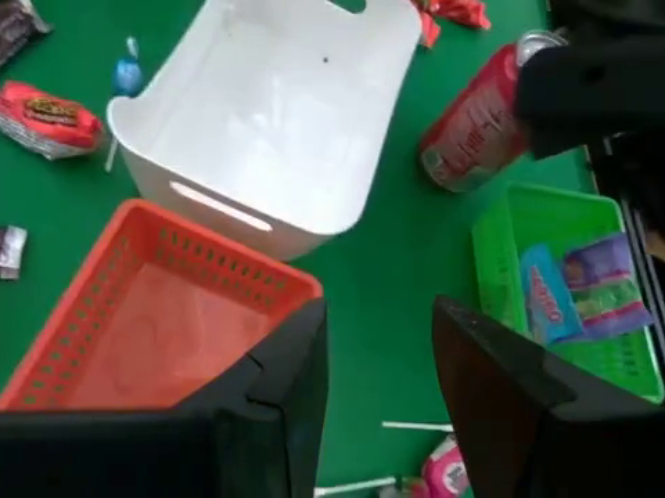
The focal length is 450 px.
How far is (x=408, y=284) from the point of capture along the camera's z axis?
332mm

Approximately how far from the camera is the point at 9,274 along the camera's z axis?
24.4 centimetres

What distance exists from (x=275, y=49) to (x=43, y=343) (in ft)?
0.887

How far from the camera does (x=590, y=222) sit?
0.357 m

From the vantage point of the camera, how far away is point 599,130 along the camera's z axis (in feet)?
0.533

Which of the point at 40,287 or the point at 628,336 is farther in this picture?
the point at 628,336

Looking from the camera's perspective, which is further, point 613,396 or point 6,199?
point 6,199

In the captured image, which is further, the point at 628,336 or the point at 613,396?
the point at 628,336

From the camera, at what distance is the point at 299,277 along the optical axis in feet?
0.799

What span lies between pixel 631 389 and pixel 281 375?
341 millimetres

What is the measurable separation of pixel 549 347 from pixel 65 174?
1.186 feet

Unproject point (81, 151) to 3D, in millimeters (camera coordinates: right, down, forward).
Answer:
(-147, -57, 263)

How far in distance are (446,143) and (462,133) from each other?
0.018 metres

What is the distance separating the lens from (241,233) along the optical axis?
0.258 meters

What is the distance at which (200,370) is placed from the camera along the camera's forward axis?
26.4 centimetres

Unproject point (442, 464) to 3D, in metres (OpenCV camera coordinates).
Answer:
(0.068, 0.133, 0.277)

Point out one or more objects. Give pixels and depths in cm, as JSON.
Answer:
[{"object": "red can", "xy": [474, 125], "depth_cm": 30.3}, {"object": "purple packet", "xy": [579, 289], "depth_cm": 34.4}]

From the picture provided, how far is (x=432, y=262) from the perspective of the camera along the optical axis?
0.346 m
